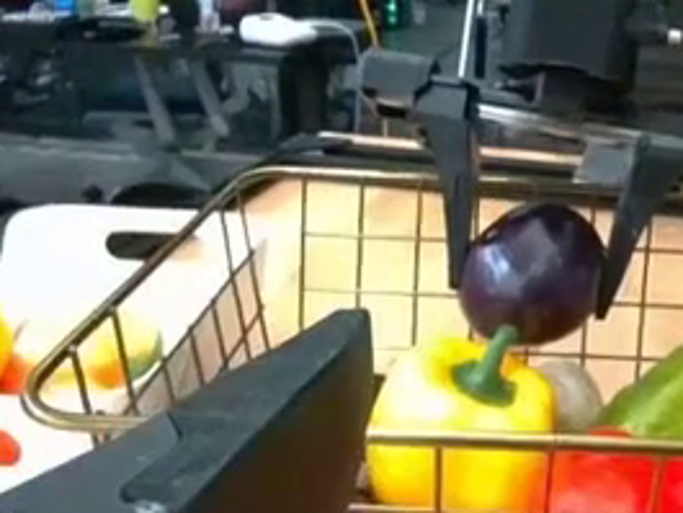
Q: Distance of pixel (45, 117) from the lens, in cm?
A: Around 403.6 centimeters
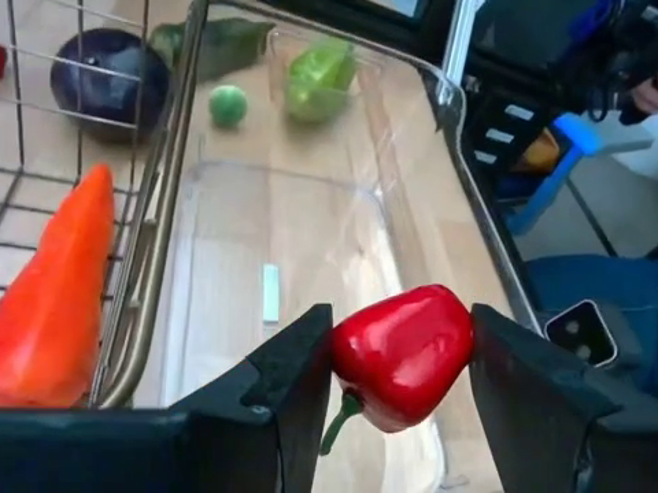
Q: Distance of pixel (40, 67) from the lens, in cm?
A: Around 32.0 centimeters
